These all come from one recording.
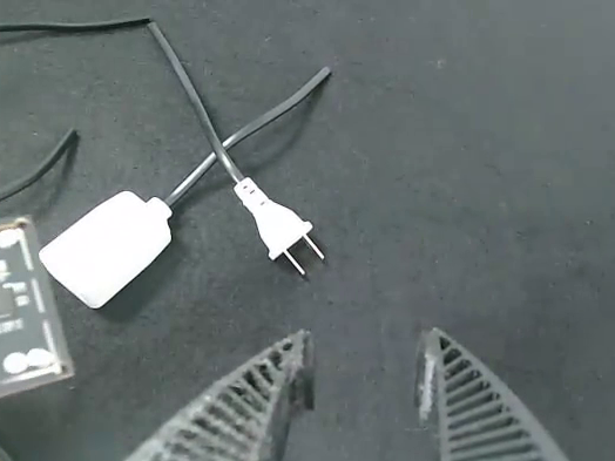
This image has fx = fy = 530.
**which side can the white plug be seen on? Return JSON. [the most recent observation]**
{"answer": "left"}

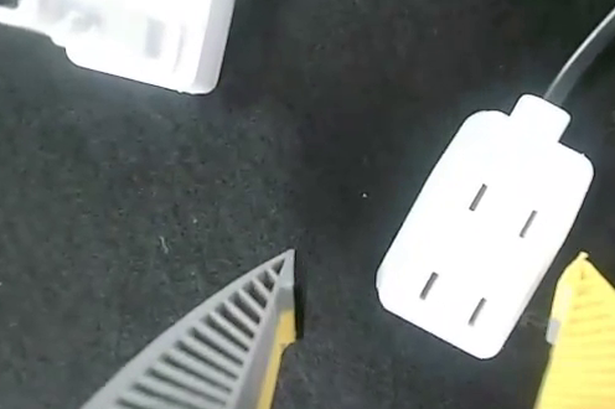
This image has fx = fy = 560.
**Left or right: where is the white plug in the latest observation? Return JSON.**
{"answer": "right"}

